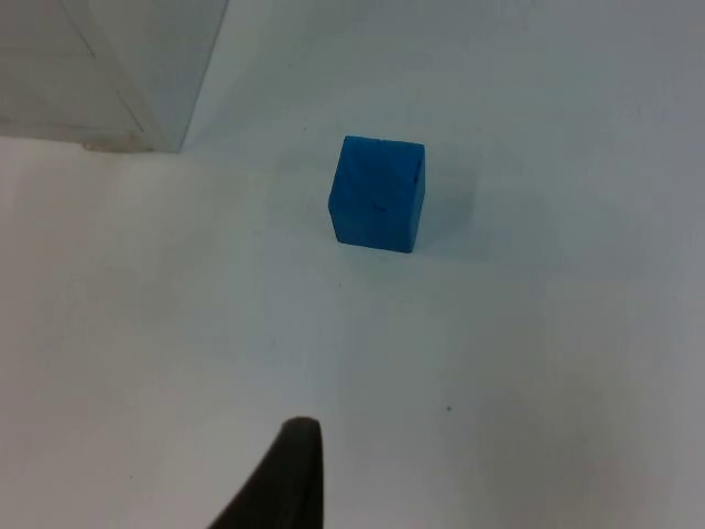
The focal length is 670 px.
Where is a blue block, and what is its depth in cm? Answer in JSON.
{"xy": [376, 201], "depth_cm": 38.3}
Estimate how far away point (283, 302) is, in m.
0.422
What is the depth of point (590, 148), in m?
0.444
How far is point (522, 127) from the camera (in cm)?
45.6
